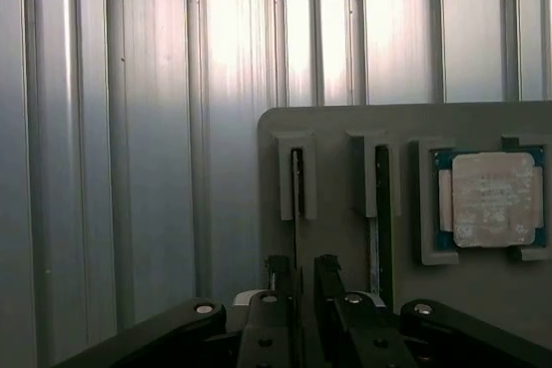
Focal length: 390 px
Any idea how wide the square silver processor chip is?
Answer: 0.041 meters
